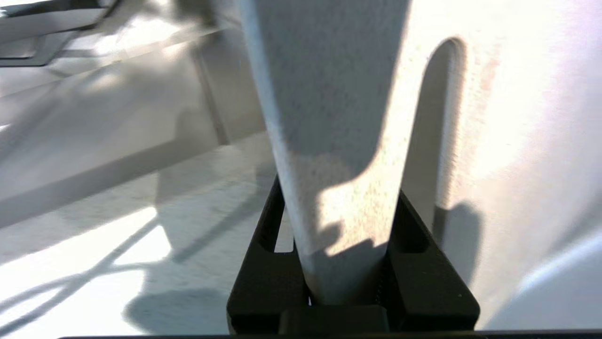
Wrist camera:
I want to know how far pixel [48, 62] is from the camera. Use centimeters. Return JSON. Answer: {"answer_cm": 61.1}
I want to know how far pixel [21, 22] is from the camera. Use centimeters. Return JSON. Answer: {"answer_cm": 54.0}
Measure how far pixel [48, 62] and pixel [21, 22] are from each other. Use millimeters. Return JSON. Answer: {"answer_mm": 86}
